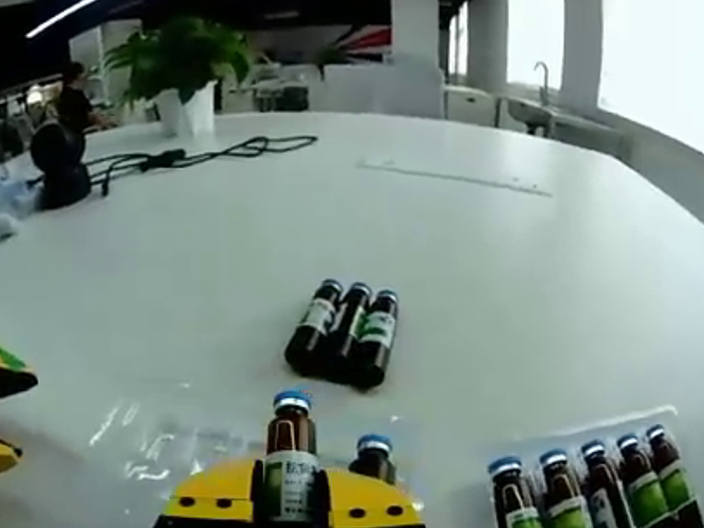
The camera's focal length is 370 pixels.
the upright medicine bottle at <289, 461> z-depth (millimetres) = 97
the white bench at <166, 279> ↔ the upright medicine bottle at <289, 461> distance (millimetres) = 212
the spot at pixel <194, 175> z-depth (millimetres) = 499
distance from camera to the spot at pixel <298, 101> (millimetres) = 3545
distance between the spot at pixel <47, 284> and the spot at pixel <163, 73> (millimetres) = 620
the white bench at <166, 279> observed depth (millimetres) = 259
